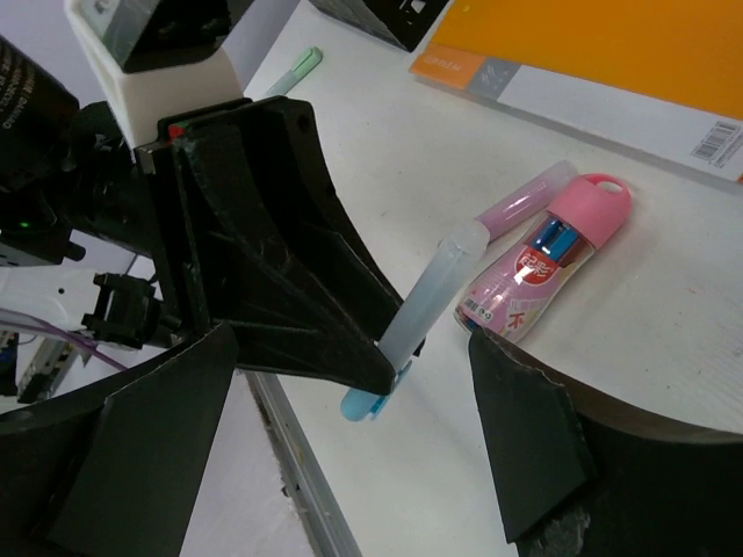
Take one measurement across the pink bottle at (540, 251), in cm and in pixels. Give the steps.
Real size: about 3.9 cm
Edges: (524, 237), (570, 278)
Size in the image = sqrt((570 - 524)^2 + (278 - 237)^2) = 62 px
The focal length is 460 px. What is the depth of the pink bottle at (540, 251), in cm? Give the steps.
Depth = focal length * real size / size in the image = 460 * 3.9 / 62 = 28.9 cm
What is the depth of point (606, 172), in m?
0.313
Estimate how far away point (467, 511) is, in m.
0.310
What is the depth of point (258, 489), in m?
0.450
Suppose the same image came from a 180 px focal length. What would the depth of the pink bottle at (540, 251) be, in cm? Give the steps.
Depth = focal length * real size / size in the image = 180 * 3.9 / 62 = 11.3 cm
